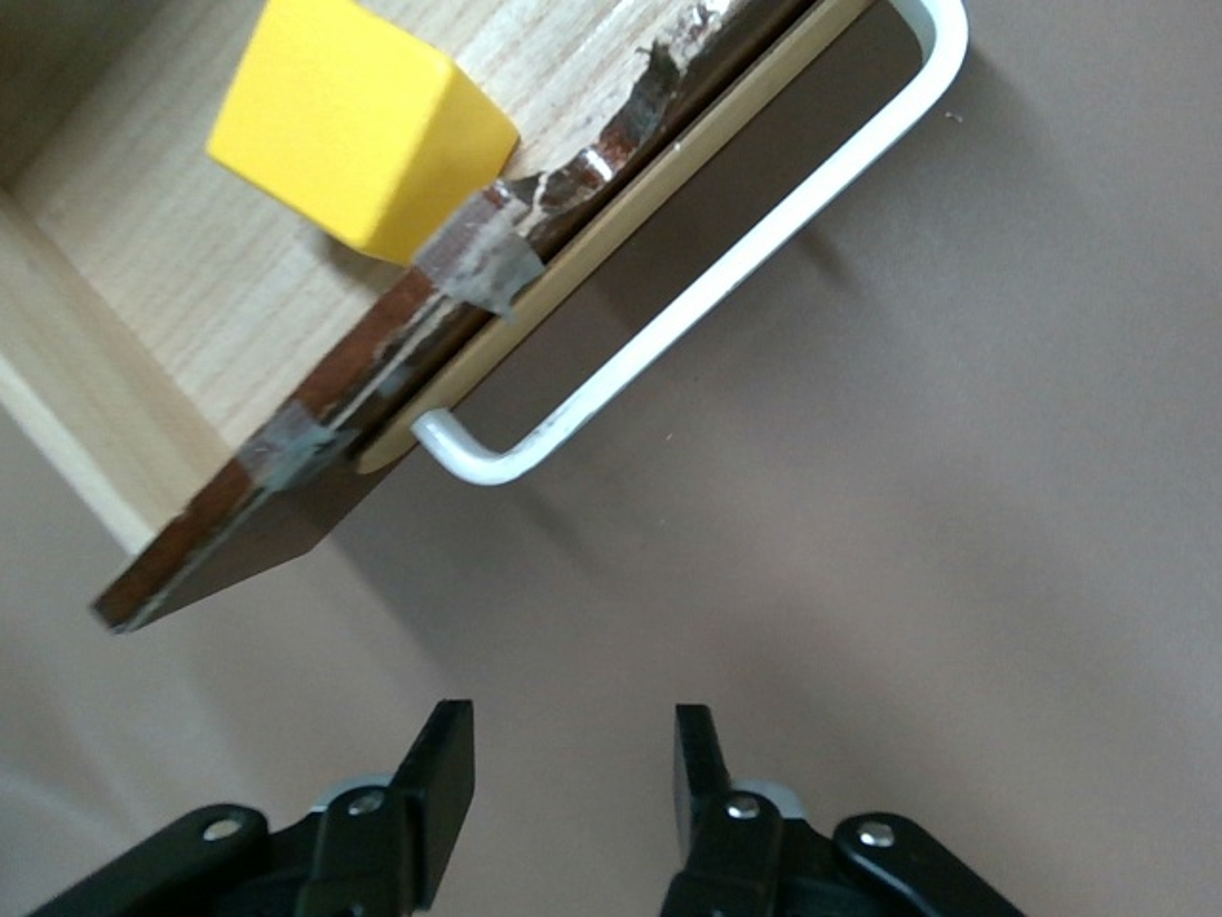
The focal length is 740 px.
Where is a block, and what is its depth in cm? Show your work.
Position in the image: (350, 119)
Edge pixels: (303, 215), (414, 38)
Size in pixels = sqrt((414 - 303)^2 + (215 - 38)^2) = 209 px
True size: about 4.9 cm
Depth = focal length * true size / size in pixels = 740 * 4.9 / 209 = 17.3 cm
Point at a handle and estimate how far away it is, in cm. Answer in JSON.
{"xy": [566, 421], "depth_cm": 19.2}
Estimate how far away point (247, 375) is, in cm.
24.2
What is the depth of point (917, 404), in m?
0.310
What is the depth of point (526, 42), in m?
0.213
